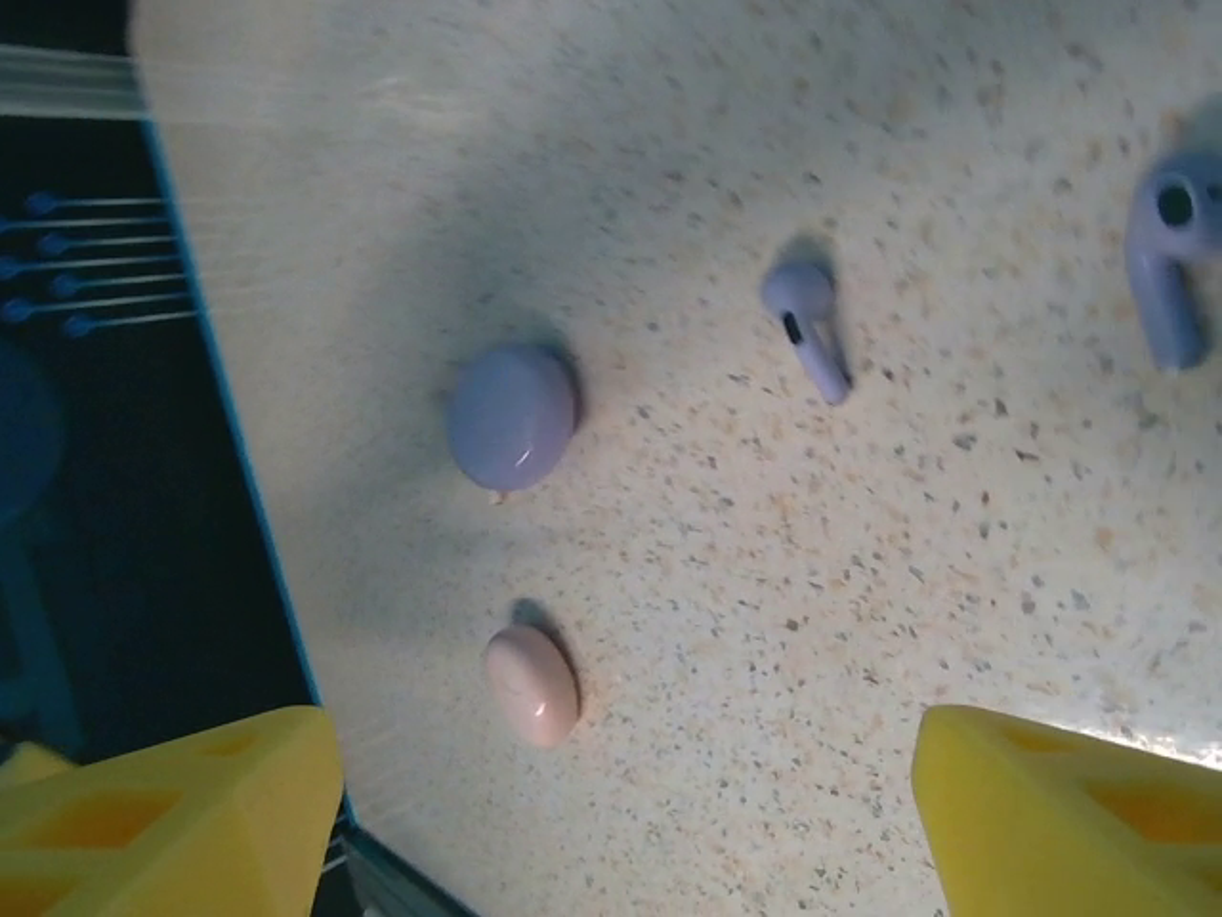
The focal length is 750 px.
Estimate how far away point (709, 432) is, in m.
0.20
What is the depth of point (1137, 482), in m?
0.13
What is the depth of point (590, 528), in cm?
26.0
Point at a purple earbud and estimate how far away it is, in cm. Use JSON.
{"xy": [1177, 201], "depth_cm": 10.4}
